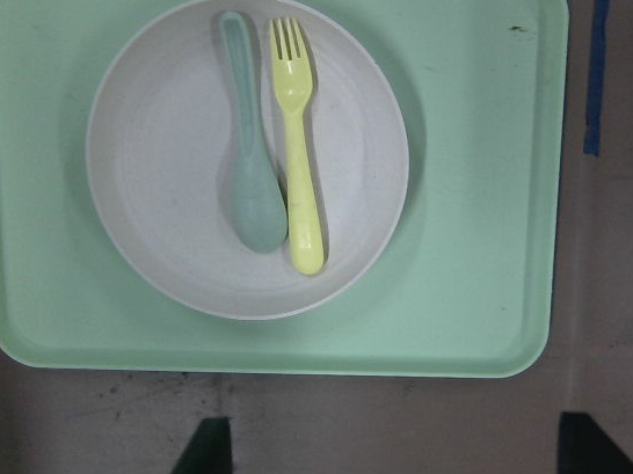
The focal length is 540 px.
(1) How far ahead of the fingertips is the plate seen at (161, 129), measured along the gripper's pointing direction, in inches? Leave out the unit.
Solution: 7.9
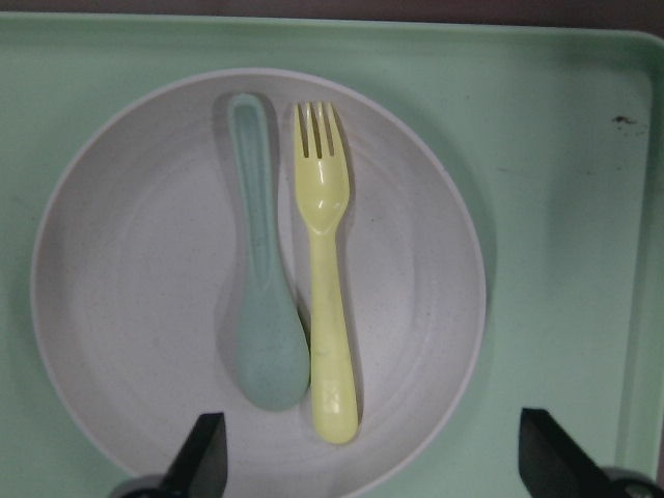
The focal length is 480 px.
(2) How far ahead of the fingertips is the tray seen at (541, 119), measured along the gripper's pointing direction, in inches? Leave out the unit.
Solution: 3.2
